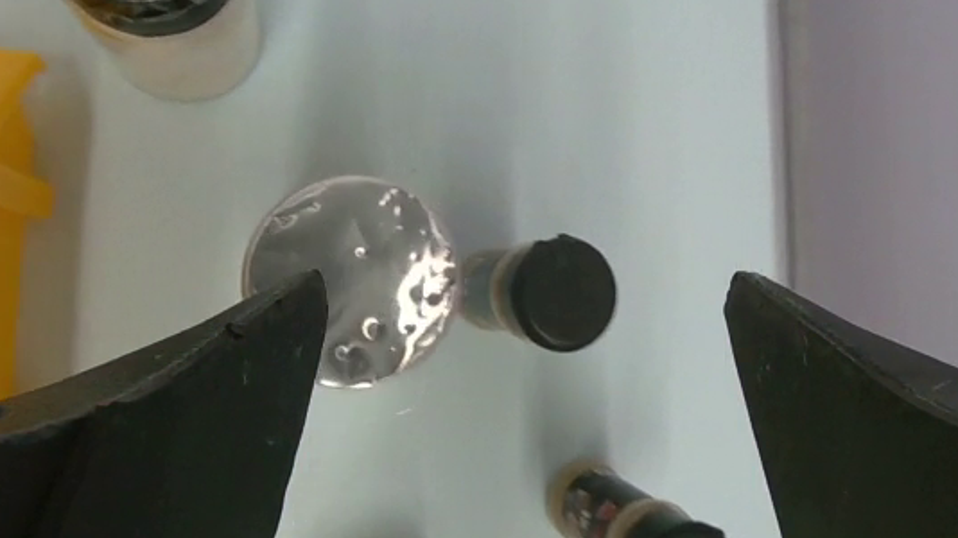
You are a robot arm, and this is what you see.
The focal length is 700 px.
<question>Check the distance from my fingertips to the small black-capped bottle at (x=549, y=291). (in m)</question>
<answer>0.101 m</answer>
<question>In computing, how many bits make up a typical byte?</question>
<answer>Eight bits</answer>
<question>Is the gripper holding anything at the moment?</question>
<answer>No, its jaws are open and don't appear to be holding anything.</answer>
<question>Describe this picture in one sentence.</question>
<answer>A gripper's two dark jaws reach over a pale surface with a round clear-topped container, some small bottles or jars with dark caps, and a yellow object at the left edge.</answer>
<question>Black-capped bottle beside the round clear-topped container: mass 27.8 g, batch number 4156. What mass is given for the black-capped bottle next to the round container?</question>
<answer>Its mass is given as 27.8 g.</answer>
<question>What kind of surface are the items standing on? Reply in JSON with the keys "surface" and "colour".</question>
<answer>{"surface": "smooth, flat surface", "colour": "pale grey-white"}</answer>
